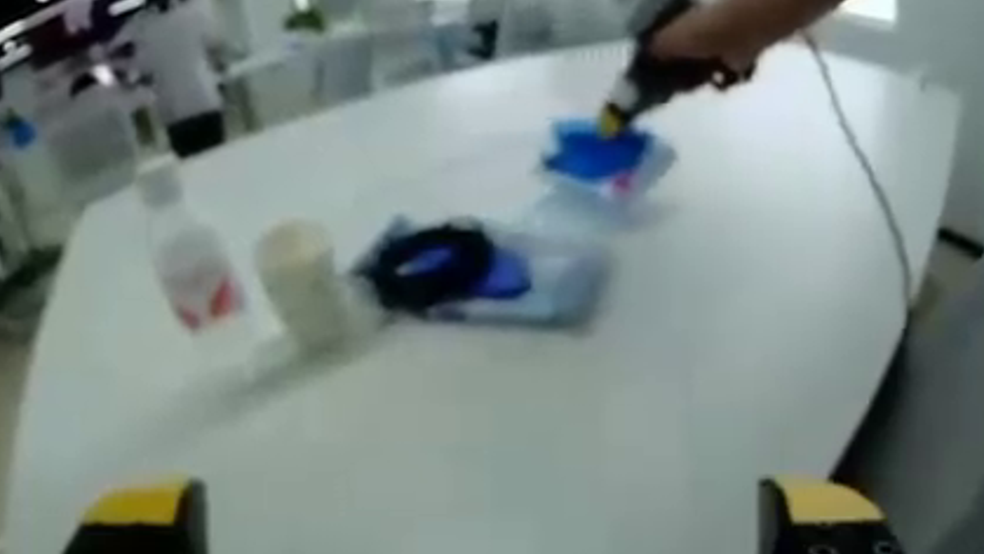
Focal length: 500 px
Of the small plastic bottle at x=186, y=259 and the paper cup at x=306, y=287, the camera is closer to the small plastic bottle.
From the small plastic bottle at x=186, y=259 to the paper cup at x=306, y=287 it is 90 mm.
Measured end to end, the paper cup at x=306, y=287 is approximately 101 mm.
